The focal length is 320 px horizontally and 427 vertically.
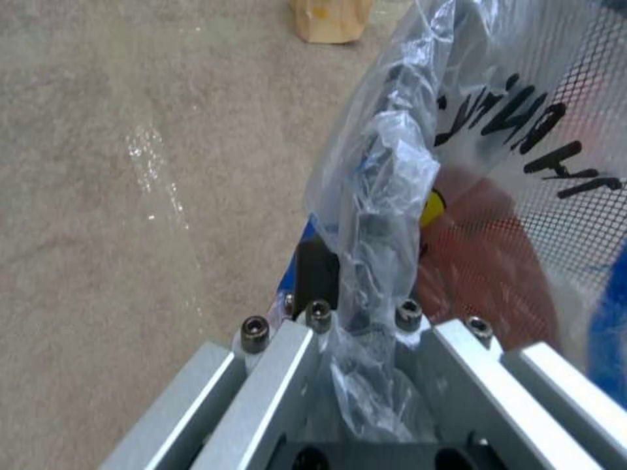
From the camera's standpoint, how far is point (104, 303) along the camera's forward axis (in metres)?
0.35

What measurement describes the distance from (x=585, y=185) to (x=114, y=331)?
41.8cm

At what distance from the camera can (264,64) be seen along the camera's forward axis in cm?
55.1

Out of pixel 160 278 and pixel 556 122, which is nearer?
pixel 556 122

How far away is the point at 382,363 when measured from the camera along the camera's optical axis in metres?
0.09

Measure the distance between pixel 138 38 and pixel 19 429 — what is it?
1.323ft

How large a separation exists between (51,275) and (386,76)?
1.310 ft

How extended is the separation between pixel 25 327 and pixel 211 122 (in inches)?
11.30

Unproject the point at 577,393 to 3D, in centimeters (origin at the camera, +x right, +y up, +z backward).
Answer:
(5.6, -2.5, -6.8)

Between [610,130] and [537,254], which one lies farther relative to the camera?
[537,254]

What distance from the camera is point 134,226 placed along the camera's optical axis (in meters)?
0.39

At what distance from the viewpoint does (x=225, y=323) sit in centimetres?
39.3

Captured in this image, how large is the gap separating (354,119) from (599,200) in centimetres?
15.0

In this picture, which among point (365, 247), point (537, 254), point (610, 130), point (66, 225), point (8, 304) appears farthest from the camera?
point (66, 225)

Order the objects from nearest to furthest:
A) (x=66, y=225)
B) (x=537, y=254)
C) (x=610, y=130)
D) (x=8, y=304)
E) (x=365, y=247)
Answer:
(x=365, y=247), (x=610, y=130), (x=537, y=254), (x=8, y=304), (x=66, y=225)

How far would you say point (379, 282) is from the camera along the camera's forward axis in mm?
97

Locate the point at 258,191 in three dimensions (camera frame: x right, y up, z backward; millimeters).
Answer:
(-81, 48, -467)

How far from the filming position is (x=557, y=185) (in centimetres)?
17.7

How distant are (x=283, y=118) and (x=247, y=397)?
0.49 m

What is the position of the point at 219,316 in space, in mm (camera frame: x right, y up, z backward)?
(-118, -75, -393)

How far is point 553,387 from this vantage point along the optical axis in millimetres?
71

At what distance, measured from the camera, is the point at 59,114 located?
40.3 centimetres
